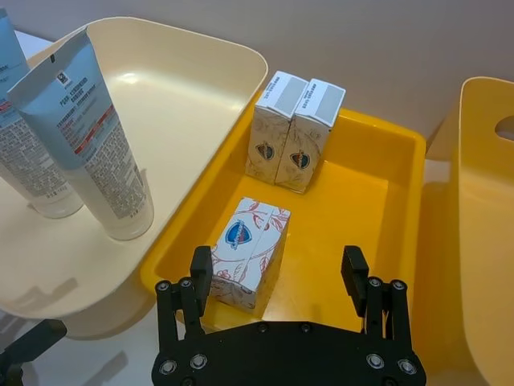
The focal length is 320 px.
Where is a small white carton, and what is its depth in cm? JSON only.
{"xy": [275, 106], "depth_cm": 27.7}
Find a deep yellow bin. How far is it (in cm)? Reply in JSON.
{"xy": [361, 200], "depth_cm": 34.9}
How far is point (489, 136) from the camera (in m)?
0.343
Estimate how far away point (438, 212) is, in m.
0.237
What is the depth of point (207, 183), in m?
0.261
